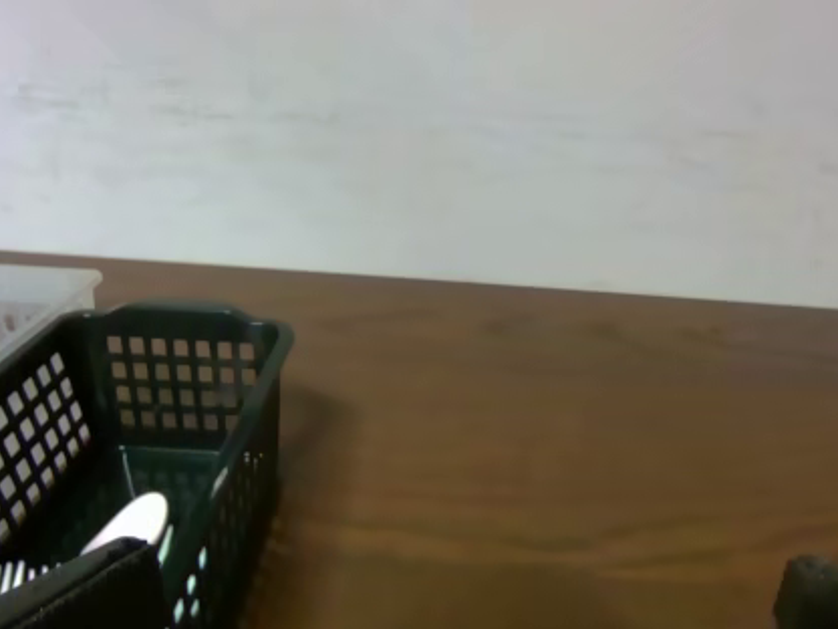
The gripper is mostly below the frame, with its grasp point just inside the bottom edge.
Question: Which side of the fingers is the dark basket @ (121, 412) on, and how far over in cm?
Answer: left: 19.4 cm

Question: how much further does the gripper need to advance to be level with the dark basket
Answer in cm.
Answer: 24.8 cm

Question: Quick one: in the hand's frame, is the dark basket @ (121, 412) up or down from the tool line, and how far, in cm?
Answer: down: 10.8 cm

